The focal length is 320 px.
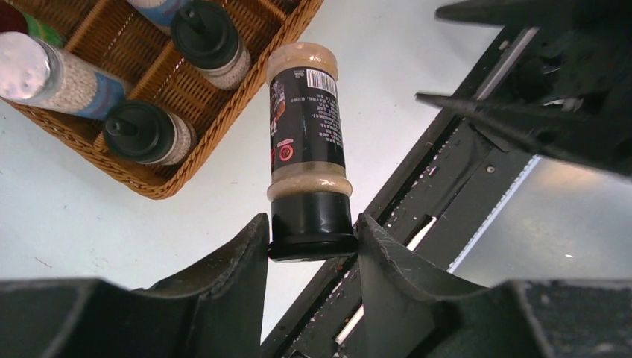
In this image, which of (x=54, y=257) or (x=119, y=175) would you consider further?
(x=54, y=257)

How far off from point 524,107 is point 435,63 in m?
0.32

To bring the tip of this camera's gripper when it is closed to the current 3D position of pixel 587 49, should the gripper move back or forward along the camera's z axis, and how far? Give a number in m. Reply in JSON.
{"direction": "forward", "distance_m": 0.019}

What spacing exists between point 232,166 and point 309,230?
13.12 inches

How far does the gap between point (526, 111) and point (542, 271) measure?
1.446 ft

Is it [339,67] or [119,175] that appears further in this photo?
[339,67]

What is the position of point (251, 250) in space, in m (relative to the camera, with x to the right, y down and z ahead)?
(-0.021, 0.022, 0.099)

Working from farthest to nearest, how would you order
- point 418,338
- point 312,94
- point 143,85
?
point 143,85
point 312,94
point 418,338

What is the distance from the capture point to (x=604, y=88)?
6.02 inches

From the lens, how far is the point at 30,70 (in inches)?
10.61

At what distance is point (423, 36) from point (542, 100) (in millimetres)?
174

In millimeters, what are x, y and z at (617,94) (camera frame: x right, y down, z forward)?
(135, -39, 143)

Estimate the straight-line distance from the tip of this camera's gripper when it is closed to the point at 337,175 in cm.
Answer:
2.3

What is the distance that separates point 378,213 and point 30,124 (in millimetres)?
487

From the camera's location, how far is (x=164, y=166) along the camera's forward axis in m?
0.43

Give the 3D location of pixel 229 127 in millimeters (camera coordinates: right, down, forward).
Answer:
(-116, -69, 420)

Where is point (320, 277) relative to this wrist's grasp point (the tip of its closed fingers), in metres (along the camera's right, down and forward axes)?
(0.006, 0.124, 0.316)

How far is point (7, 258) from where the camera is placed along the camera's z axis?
1.433 ft

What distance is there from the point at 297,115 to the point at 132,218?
0.39m

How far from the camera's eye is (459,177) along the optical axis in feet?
1.51

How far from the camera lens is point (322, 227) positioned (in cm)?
13.3

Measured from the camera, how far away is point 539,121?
15.1 cm

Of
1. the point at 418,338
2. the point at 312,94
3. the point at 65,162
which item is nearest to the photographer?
the point at 418,338

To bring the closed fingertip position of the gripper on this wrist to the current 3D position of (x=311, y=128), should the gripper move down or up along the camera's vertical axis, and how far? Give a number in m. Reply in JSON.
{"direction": "up", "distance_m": 0.041}

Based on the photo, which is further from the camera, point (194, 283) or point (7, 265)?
point (7, 265)

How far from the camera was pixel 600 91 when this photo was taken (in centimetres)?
15.5

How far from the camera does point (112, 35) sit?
1.314 feet
